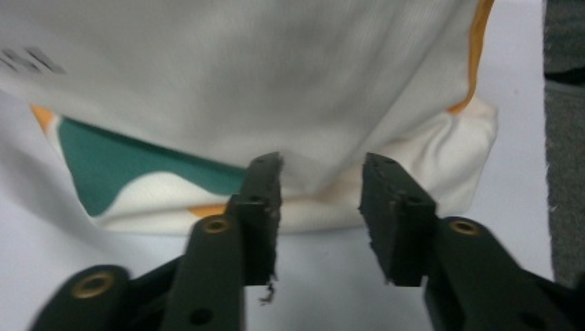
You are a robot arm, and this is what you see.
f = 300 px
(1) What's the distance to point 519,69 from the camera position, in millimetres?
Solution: Its depth is about 219 millimetres.
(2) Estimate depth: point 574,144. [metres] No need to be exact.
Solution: Roughly 0.93 metres.
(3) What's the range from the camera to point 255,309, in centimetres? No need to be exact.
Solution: It's 14 centimetres away.
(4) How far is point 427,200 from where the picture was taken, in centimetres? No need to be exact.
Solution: I'd estimate 7 centimetres.
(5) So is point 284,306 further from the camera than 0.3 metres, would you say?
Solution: No
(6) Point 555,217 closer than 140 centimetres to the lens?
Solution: Yes
